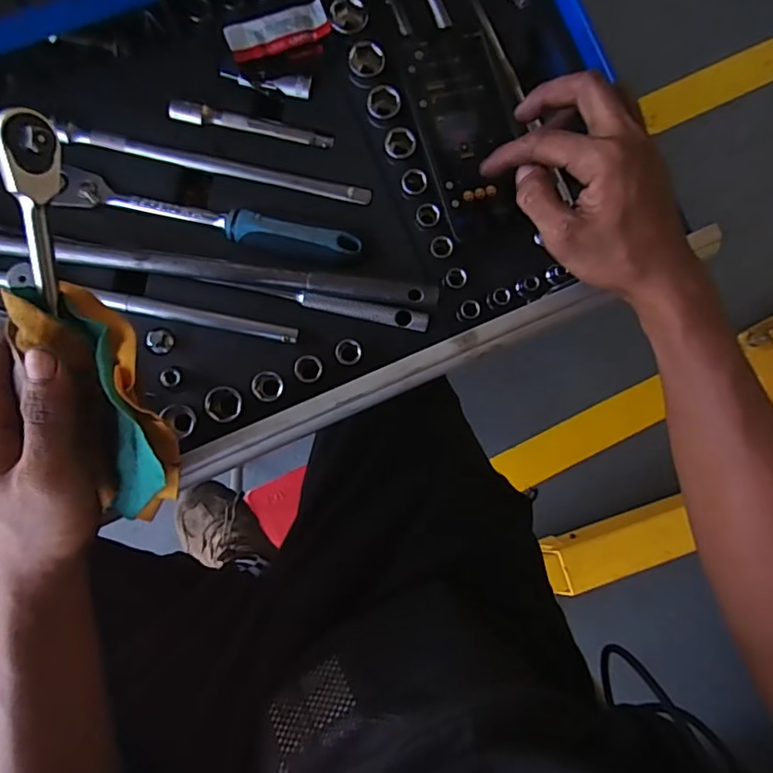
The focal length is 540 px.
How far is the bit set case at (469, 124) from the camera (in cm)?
41.5
